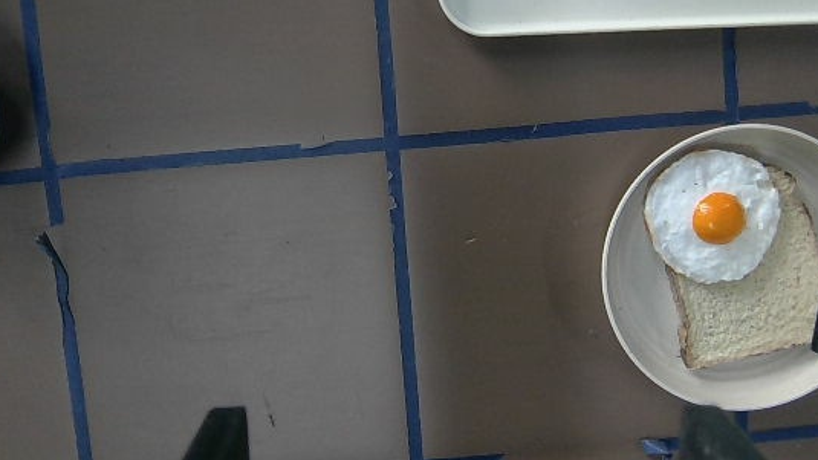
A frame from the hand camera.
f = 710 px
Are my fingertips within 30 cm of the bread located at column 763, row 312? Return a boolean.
False
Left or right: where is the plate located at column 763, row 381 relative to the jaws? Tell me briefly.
Hmm, right.
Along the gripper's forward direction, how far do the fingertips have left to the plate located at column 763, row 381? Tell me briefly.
Still 32.8 cm.
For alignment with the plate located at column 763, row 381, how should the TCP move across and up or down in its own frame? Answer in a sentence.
The in-plane displacement from the gripper axis to the plate located at column 763, row 381 amounts to 23.9 cm right and 12.9 cm down.
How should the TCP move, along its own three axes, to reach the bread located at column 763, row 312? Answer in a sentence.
Go 23.5 cm right, 7.8 cm down and 32.6 cm forward.
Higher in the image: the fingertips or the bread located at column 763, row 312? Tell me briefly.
In the image, the bread located at column 763, row 312 appears higher than the fingertips.
